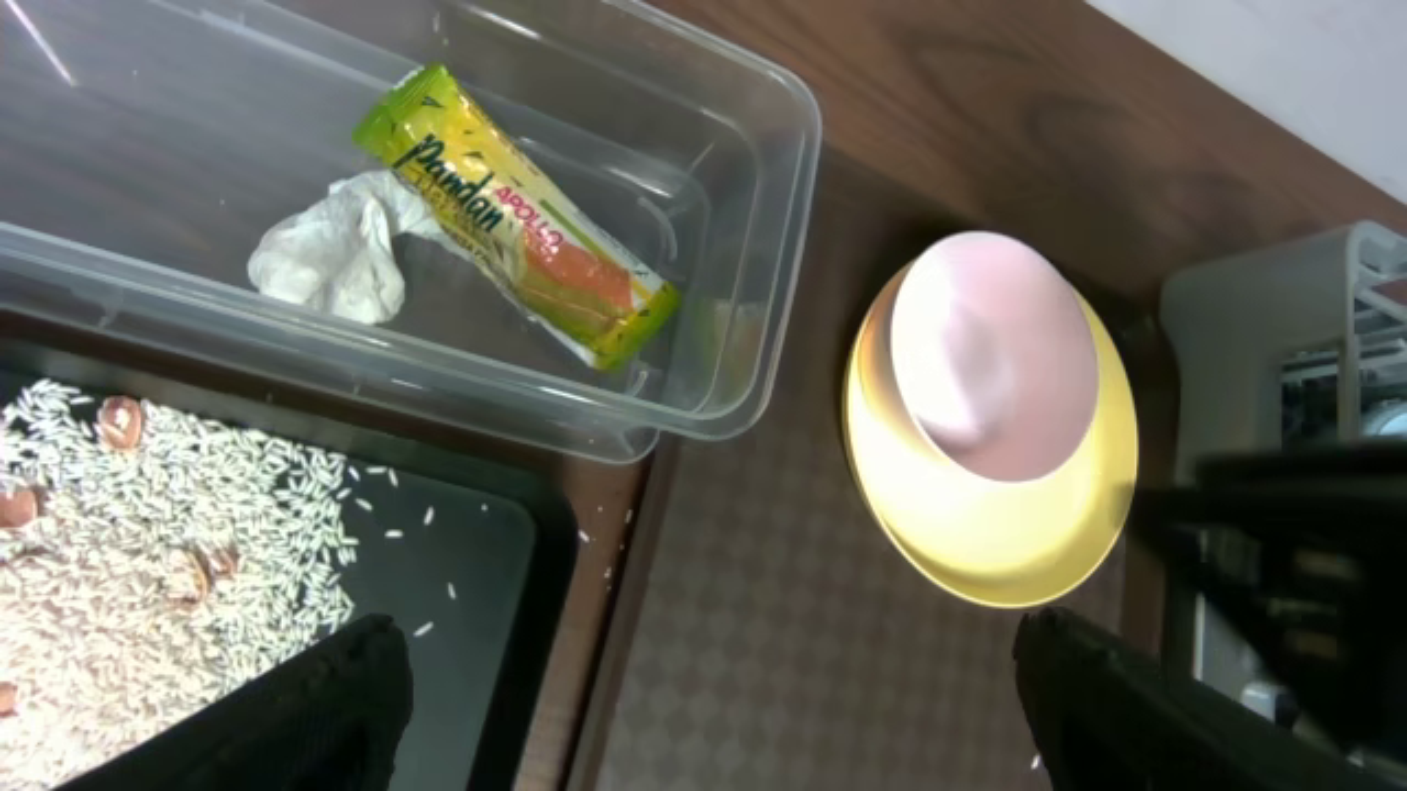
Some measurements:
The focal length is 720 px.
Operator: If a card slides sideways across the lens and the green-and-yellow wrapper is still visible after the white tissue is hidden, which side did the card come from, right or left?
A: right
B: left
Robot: B: left
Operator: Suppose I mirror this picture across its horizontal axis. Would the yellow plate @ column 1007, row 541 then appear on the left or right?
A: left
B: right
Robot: B: right
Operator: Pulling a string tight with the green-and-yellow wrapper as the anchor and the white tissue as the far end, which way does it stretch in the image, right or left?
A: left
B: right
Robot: A: left
